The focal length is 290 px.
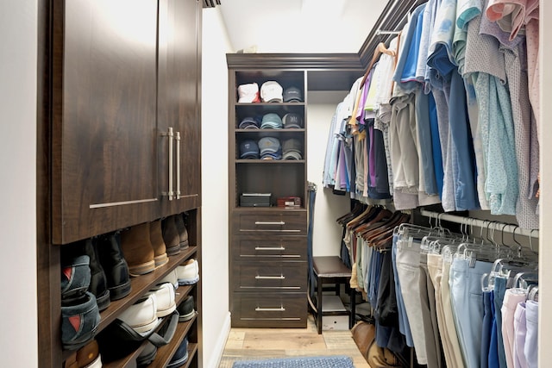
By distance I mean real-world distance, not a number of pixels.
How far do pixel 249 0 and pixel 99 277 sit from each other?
68.0 inches

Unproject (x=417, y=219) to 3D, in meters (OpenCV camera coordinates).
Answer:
(0.77, 0.19, 1.57)

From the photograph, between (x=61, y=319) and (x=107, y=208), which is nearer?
(x=61, y=319)

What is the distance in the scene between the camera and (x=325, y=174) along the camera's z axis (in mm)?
2488

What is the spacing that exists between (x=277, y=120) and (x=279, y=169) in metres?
0.50

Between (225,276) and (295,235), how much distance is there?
60cm

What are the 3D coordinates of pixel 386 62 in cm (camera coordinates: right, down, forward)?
(49, -54, 127)

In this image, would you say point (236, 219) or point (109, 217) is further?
point (236, 219)

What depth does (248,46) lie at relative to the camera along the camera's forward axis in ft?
7.71

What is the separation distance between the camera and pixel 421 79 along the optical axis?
982 millimetres

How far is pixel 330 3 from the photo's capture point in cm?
175

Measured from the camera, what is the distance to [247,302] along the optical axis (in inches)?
87.4

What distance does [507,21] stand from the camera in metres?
0.70

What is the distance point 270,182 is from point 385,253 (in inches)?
53.7

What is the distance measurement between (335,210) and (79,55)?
245cm

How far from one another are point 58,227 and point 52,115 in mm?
187

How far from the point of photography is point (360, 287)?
193cm

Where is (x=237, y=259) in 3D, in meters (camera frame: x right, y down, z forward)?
(-0.30, 0.59, 2.23)

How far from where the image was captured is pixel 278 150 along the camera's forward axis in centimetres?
246

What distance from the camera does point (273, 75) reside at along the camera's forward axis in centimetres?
241

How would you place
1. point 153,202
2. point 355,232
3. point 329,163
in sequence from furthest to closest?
1. point 329,163
2. point 355,232
3. point 153,202

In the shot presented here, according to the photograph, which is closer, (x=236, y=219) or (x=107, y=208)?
(x=107, y=208)

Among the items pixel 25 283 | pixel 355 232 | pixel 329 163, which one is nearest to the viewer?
pixel 25 283
